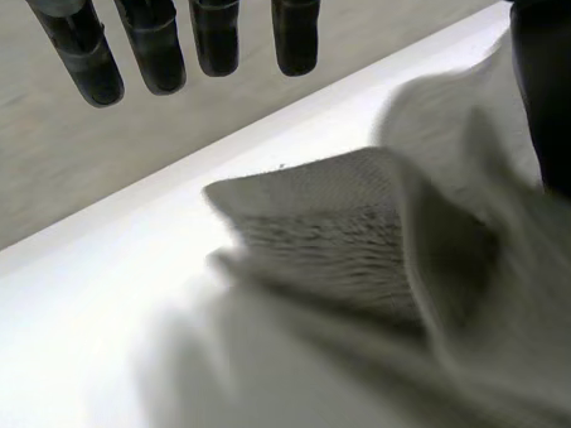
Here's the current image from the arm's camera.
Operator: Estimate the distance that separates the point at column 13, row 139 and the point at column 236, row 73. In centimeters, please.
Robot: Looks like 28.4 centimeters.
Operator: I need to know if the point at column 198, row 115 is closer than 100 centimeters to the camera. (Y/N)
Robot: Y
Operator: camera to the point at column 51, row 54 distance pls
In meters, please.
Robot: Roughly 0.587 meters from the viewpoint.
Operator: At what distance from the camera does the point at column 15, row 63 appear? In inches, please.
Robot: About 22.6 inches from the camera.
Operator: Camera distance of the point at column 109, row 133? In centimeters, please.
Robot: Depth: 62.7 centimeters.
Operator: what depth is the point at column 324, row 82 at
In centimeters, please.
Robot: It's 73.5 centimeters away.
